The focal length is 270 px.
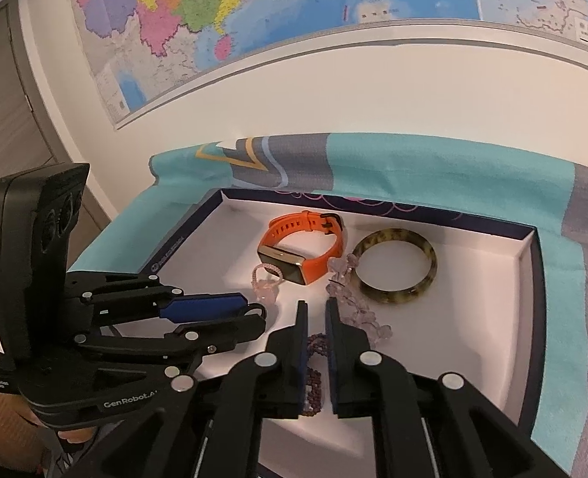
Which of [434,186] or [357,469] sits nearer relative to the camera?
[357,469]

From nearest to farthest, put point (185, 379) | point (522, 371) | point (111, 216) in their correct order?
point (185, 379)
point (522, 371)
point (111, 216)

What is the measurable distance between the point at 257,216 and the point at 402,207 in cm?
14.6

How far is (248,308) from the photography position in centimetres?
17.6

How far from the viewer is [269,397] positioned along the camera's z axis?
0.066m

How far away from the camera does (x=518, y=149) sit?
0.164m

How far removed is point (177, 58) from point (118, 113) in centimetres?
33.2

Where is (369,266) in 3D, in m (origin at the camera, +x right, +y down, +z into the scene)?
(0.053, 0.020, 0.184)

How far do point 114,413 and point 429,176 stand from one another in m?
0.278

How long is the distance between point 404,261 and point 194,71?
1.184 ft

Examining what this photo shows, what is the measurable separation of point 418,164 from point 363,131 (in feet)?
0.221

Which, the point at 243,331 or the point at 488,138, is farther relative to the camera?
the point at 488,138

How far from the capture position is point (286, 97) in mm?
272

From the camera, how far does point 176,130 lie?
16.72 inches

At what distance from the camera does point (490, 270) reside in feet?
0.478

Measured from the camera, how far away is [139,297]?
0.149 metres

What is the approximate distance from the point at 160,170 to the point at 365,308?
19.69 inches

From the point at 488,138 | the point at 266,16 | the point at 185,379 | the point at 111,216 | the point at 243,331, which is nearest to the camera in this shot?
the point at 185,379

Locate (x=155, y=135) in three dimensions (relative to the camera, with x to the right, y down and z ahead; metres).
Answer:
(-0.292, -0.215, 0.473)

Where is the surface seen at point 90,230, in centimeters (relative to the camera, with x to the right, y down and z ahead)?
(-106.4, -5.0, 109.4)

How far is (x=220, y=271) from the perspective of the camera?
0.231 meters

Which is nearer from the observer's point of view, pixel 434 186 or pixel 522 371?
pixel 522 371

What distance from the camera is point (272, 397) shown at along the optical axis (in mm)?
66
